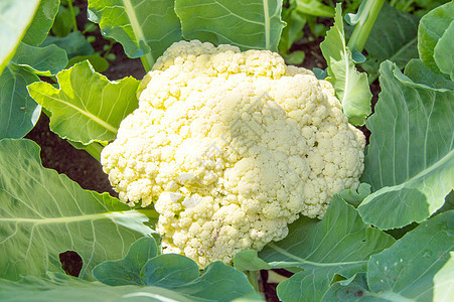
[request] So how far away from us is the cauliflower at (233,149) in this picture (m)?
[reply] I'd estimate 0.513 m.
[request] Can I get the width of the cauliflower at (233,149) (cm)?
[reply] The cauliflower at (233,149): about 18.8 cm.
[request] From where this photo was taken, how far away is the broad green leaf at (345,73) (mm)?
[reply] Roughly 554 mm from the viewpoint.
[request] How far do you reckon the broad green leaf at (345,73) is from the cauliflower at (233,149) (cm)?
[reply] Just about 11.1 cm.
